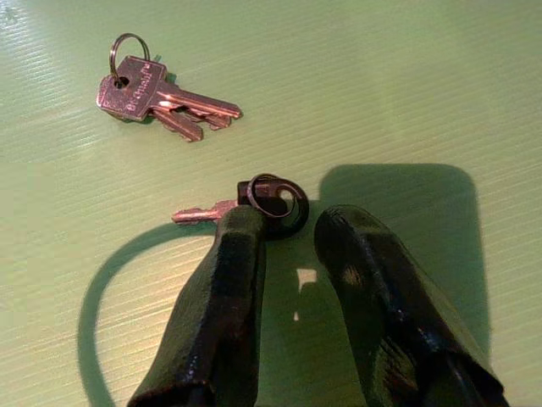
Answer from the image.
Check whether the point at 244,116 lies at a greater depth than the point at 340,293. Yes.
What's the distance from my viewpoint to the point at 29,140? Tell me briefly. 5.4 inches or so.
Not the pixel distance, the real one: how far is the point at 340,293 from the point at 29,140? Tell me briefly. Around 5.3 inches.
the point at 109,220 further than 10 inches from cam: No.
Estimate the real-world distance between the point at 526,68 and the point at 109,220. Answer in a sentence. I get 6.8 inches.
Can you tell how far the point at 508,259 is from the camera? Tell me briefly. Estimated at 4.5 inches.
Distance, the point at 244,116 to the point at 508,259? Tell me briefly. Around 4.2 inches.
